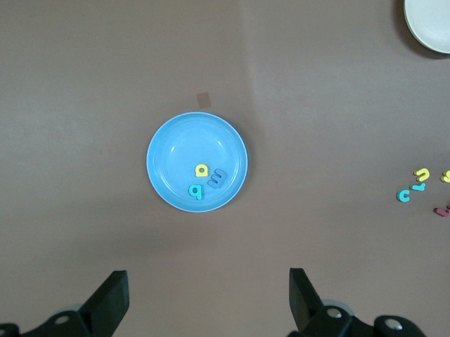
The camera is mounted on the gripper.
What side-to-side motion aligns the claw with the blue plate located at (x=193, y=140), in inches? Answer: 2.3in left
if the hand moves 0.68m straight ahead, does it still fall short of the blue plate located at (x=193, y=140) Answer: Nope
